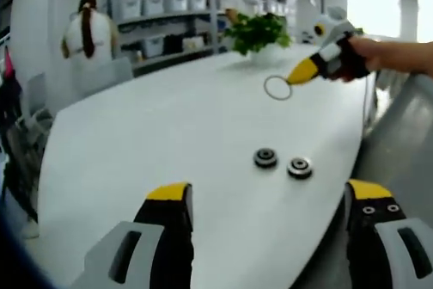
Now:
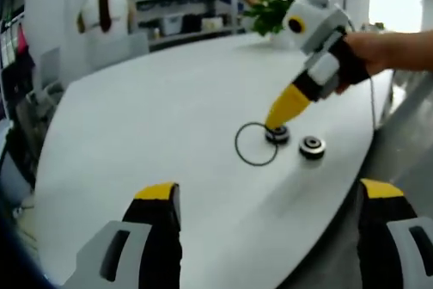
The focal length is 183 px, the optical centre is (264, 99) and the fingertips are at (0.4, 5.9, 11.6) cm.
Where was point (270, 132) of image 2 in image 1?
[258, 157]
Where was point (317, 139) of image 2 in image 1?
[304, 160]
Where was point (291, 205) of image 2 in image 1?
[285, 223]
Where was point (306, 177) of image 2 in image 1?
[296, 196]
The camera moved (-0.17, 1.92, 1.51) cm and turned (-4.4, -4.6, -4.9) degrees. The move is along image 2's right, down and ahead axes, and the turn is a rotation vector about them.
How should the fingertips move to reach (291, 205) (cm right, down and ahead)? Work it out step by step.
Match in image 1: (285, 223)
Lens distortion: too large to triangulate
Estimated depth ≈ 19.6 cm
Right of the camera ≈ 3.4 cm
Down from the camera ≈ 13.1 cm
Offset = (right, down, depth) − fingertips = (3.4, 13.1, 19.6) − (0.4, 5.9, 11.6) = (3.0, 7.2, 8.0) cm
Between the fingers? no
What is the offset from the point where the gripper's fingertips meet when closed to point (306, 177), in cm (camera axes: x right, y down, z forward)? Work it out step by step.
Match in image 1: (296, 196)
Lens distortion: too large to triangulate
Estimated depth ≈ 23.6 cm
Right of the camera ≈ 5.9 cm
Down from the camera ≈ 11.0 cm
Offset = (right, down, depth) − fingertips = (5.9, 11.0, 23.6) − (0.4, 5.9, 11.6) = (5.5, 5.1, 12.0) cm
Between the fingers? no
